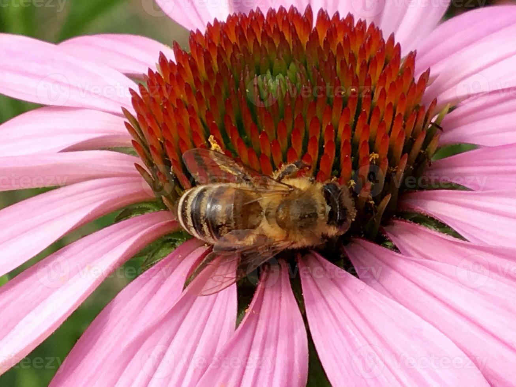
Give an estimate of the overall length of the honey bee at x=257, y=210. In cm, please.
Probably 1.3 cm.
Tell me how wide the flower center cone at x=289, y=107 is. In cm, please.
I'd estimate 2.4 cm.
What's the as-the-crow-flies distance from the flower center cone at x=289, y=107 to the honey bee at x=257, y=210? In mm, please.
~8 mm
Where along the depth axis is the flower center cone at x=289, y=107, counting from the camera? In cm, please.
It's roughly 6.9 cm from the lens.
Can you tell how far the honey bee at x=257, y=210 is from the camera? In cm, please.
Roughly 6.7 cm from the viewpoint.
